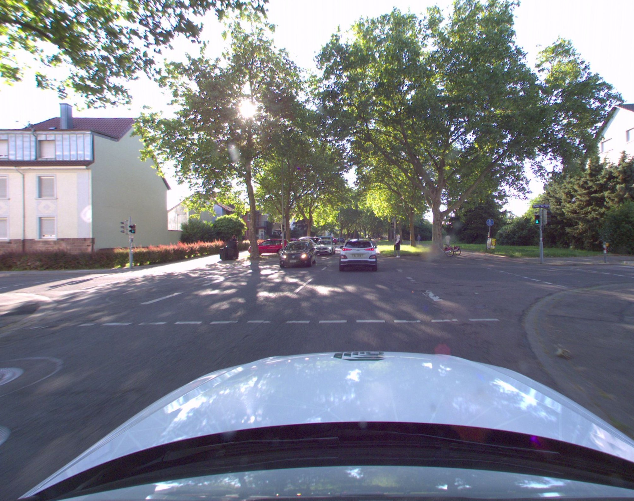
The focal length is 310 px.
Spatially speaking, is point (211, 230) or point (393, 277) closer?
point (393, 277)

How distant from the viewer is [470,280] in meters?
10.5

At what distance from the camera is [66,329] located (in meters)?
6.42

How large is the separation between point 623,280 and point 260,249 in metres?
25.5

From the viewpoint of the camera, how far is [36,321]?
292 inches

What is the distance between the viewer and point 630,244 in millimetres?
18765

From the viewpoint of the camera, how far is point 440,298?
748 cm

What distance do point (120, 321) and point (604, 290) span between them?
1226 centimetres

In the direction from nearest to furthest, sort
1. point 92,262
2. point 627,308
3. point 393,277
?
point 627,308
point 393,277
point 92,262

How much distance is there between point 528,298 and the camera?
285 inches

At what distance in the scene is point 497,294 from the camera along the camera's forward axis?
7784 mm

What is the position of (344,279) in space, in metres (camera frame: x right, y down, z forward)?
(1.12, 1.07, 11.87)

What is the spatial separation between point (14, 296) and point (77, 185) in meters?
16.6

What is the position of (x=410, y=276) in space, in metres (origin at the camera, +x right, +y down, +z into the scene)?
(3.87, 1.02, 12.17)

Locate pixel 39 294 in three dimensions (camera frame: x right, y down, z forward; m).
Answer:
(-9.45, 1.45, 12.03)

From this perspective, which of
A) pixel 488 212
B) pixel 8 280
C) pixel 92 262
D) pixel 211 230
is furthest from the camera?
pixel 488 212

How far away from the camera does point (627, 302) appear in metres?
6.49

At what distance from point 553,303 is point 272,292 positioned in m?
7.34

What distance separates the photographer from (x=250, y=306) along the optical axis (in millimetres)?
7622

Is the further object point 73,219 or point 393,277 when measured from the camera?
point 73,219

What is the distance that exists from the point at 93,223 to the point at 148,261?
6.47 metres

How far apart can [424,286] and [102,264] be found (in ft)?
67.9

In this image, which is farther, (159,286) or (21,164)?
(21,164)
